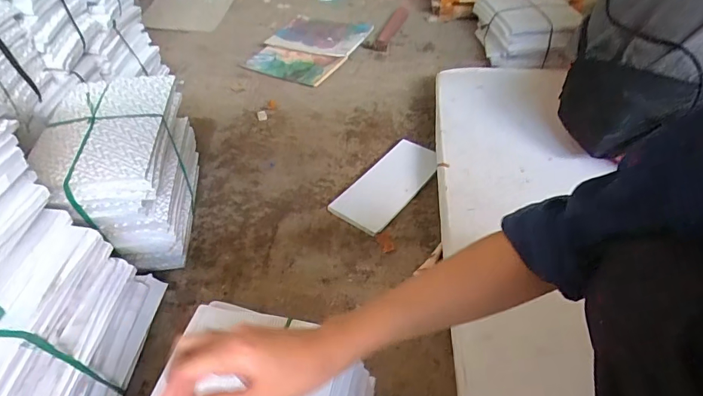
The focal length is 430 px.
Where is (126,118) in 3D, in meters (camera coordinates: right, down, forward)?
(-0.370, -0.131, 0.697)

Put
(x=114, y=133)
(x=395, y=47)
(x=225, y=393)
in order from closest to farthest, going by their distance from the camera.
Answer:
(x=225, y=393) < (x=114, y=133) < (x=395, y=47)

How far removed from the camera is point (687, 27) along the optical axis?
25.80 inches

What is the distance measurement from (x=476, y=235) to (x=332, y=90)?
64.5cm

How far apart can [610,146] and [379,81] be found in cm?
60.5

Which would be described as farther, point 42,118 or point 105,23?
point 105,23

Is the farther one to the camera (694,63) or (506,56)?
(506,56)

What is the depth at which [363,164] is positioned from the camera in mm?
965

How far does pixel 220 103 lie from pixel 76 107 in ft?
1.58

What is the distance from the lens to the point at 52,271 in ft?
1.69

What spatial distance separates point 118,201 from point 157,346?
234mm

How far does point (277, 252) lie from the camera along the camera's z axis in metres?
0.80

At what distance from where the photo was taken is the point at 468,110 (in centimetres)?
100.6

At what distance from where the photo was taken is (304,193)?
0.91 m

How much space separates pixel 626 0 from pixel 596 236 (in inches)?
25.84

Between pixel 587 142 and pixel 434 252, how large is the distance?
0.34m

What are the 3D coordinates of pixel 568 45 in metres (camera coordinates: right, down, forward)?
(0.576, -0.404, 1.145)

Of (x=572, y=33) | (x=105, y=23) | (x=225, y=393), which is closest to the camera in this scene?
(x=225, y=393)

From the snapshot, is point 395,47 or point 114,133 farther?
point 395,47

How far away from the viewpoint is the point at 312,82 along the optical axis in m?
1.24

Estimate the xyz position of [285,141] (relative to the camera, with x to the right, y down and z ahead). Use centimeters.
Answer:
(-16.2, -13.8, 104.7)

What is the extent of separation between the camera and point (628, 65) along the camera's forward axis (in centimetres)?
75.1

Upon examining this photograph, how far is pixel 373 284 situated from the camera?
0.73 m
